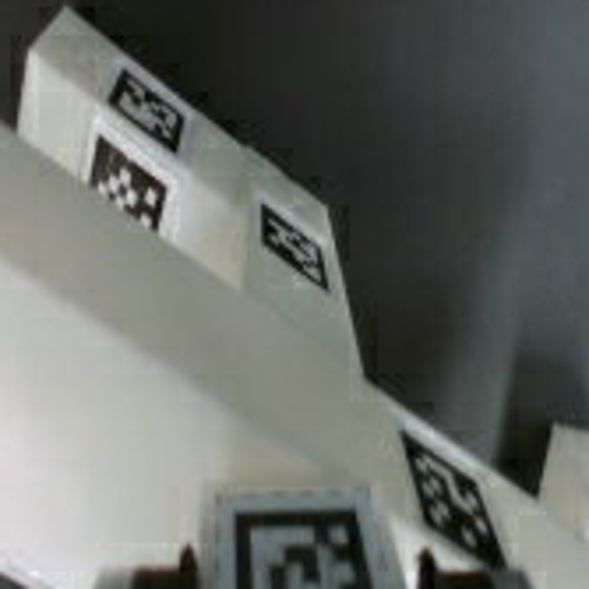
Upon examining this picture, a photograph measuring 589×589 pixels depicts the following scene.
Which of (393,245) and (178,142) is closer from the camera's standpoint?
(178,142)

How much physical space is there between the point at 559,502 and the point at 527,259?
0.175ft

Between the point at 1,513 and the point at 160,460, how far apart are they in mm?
27

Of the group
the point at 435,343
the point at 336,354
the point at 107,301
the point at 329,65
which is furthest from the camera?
the point at 435,343

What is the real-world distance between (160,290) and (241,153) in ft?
0.259

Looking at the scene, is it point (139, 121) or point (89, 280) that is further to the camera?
point (139, 121)

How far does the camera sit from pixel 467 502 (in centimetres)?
11.6

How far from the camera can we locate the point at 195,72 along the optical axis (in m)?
0.177

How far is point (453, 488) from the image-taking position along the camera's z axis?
0.116 metres

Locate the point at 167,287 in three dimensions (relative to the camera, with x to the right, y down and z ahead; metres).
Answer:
(-0.024, -0.001, 0.102)

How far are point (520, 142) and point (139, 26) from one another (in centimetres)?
12.6

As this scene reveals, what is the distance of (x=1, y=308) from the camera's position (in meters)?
0.083

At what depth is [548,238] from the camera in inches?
7.87

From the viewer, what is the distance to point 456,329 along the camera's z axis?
0.674ft

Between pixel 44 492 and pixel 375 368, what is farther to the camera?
pixel 375 368

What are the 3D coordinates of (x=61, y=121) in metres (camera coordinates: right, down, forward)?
(-0.061, -0.025, 0.144)

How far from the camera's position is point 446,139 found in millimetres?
189

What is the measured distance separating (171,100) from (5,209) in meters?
0.085

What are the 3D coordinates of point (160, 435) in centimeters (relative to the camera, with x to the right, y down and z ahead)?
(-2.2, 1.3, 9.0)

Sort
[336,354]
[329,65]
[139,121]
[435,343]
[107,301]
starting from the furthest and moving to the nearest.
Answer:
[435,343] > [329,65] > [139,121] > [336,354] > [107,301]

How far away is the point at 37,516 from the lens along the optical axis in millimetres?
91

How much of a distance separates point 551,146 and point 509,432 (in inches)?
2.48

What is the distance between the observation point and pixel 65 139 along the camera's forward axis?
14.5 cm
